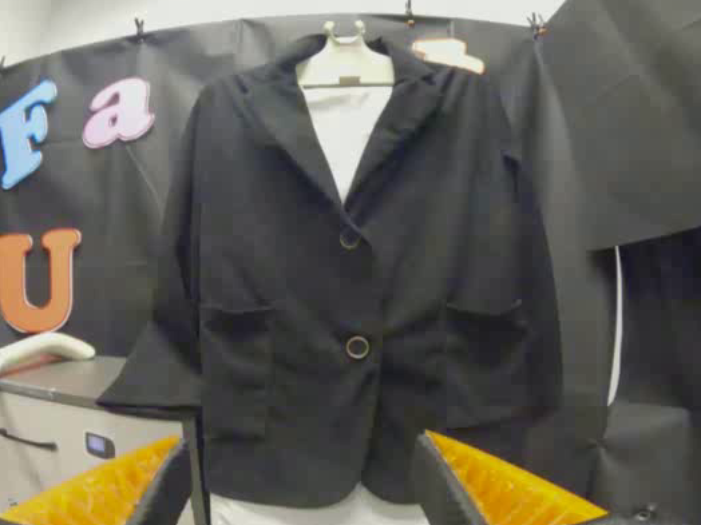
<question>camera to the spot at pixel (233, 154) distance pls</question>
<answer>19.4 inches</answer>
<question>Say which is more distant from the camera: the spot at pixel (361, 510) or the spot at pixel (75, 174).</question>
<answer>The spot at pixel (75, 174)</answer>
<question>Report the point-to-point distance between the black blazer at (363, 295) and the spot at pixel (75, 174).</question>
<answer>35.0 inches</answer>
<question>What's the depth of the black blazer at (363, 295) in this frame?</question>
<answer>16.8 inches</answer>
